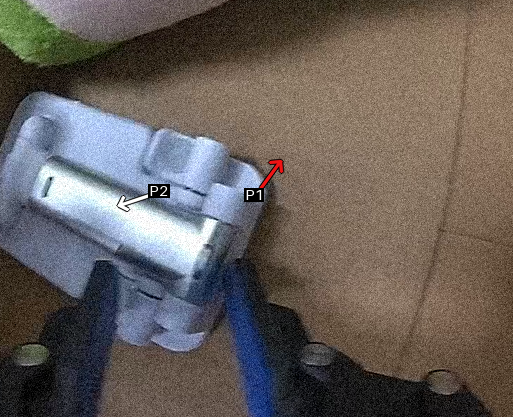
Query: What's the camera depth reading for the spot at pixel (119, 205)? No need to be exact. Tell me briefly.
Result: Looks like 11 centimeters.
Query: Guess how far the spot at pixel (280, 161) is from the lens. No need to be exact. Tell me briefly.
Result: Around 12 centimeters.
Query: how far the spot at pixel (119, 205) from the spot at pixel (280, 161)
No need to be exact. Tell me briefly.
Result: Around 5 centimeters, point to point.
